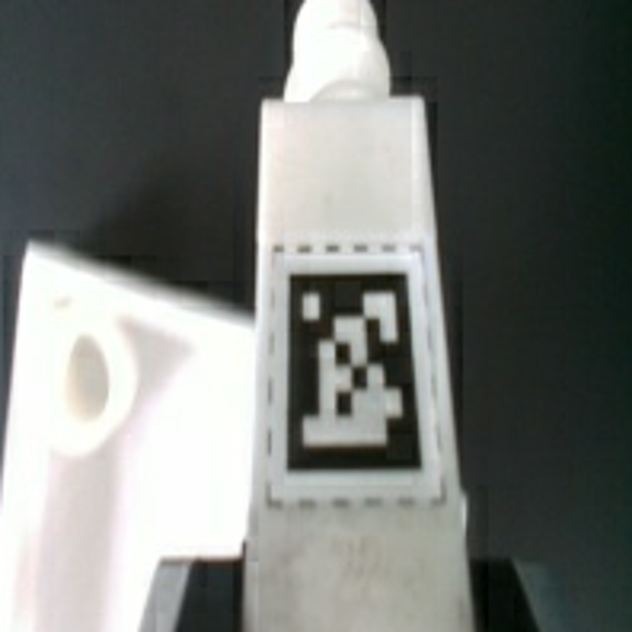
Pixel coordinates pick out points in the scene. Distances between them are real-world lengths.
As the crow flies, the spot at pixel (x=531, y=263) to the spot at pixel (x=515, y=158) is 2.9 centimeters.
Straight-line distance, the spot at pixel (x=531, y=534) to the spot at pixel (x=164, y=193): 19.4 centimeters.
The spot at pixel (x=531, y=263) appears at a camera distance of 23.7 centimeters.
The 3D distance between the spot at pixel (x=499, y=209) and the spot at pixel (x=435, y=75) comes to 4.6 centimeters.
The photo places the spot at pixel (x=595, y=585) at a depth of 24.2 centimeters.
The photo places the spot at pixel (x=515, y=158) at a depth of 23.6 centimeters.
